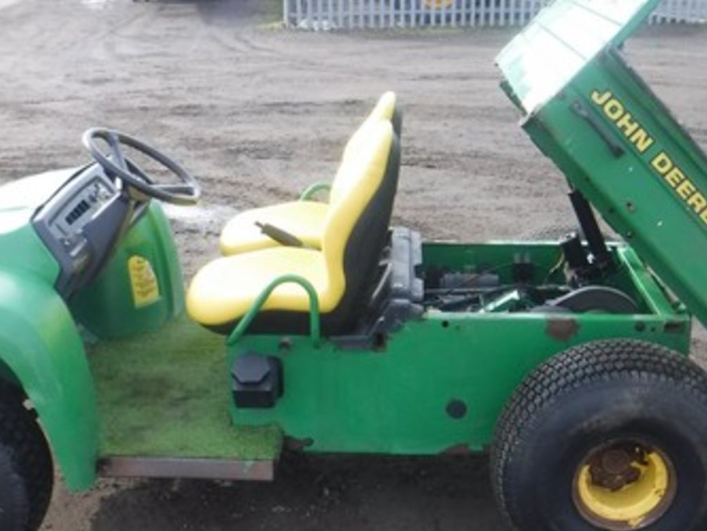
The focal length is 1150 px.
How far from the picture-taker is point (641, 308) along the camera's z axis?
415cm

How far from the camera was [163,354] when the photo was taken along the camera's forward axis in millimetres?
4394

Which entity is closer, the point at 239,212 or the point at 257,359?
the point at 257,359

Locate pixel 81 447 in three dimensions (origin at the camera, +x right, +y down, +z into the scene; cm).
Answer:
(-85, 57, 358)

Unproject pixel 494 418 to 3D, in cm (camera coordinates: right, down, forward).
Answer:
(47, 51, 379)

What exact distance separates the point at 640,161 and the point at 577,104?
0.87 feet

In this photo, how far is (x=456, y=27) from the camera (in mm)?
16903

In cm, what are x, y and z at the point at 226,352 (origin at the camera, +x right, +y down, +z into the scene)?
(-48, 33, 437)

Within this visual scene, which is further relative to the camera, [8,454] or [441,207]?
[441,207]

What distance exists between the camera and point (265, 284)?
3885 millimetres

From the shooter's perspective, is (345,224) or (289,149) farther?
(289,149)

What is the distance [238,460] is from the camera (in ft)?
12.2

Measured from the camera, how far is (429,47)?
15.2m

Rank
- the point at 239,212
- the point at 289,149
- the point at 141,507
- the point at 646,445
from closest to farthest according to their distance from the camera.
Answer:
the point at 646,445 → the point at 141,507 → the point at 239,212 → the point at 289,149

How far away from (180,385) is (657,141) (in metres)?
1.85

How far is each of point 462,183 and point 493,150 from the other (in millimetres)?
1078

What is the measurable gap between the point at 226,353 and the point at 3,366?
0.90 metres

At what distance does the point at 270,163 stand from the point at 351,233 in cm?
564

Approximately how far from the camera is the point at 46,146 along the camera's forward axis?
32.0 feet

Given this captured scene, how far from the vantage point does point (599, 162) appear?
355cm

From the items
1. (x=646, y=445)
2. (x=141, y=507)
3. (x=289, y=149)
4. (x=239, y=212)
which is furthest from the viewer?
(x=289, y=149)

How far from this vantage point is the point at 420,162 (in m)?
9.15

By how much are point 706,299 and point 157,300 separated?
6.96 feet
